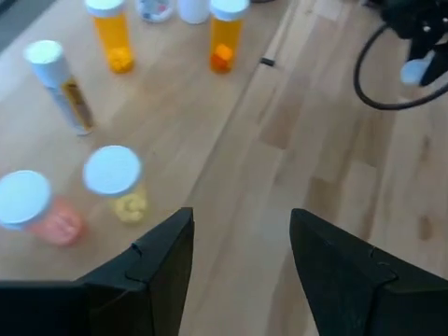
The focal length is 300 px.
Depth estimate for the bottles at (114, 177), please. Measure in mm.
around 145 millimeters
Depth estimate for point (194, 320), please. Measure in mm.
around 307 millimeters
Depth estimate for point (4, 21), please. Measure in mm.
around 1594 millimeters
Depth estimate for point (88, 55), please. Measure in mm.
around 253 millimeters
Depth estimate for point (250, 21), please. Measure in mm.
around 293 millimeters
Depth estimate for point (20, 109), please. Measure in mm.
around 224 millimeters
